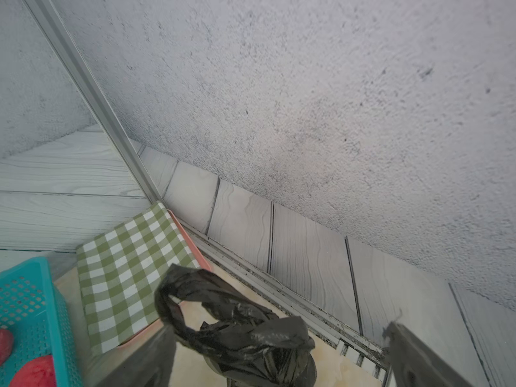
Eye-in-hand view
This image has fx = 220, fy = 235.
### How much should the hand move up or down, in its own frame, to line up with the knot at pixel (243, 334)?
2.8cm down

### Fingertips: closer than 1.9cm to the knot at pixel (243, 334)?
No

